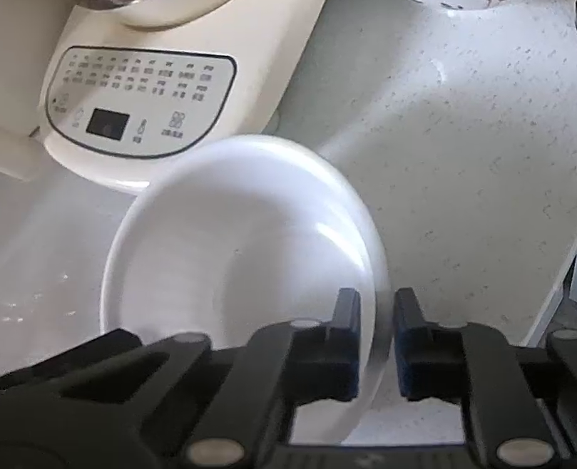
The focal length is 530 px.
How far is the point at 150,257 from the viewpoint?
0.625 feet

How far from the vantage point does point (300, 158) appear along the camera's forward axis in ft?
0.516

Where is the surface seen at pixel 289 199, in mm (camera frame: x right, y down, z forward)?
(0, -12, 184)

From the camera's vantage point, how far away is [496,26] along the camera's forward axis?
0.637 ft

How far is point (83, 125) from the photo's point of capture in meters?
0.253

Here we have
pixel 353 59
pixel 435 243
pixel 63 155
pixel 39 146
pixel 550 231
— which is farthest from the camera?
pixel 39 146

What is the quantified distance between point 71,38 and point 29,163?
3.03 inches

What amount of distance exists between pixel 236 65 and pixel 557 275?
0.150 metres

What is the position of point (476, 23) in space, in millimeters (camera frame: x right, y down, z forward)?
(78, -88, 199)

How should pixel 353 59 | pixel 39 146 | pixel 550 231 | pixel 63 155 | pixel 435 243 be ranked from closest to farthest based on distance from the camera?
pixel 550 231
pixel 435 243
pixel 353 59
pixel 63 155
pixel 39 146

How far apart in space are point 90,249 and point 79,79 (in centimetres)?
9.3

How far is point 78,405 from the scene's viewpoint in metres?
0.069

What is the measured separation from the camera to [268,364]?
0.279 ft

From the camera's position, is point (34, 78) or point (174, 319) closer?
point (174, 319)

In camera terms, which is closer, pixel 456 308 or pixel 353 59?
pixel 456 308

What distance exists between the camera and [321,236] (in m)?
0.197

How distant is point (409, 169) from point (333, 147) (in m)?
0.035

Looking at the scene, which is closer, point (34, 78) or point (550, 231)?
point (550, 231)

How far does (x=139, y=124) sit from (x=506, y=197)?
0.160 metres

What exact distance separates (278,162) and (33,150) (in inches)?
7.68

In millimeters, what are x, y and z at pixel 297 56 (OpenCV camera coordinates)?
(3, -73, 209)

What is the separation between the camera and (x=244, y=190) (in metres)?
0.185

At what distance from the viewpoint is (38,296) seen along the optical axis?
30.1 cm
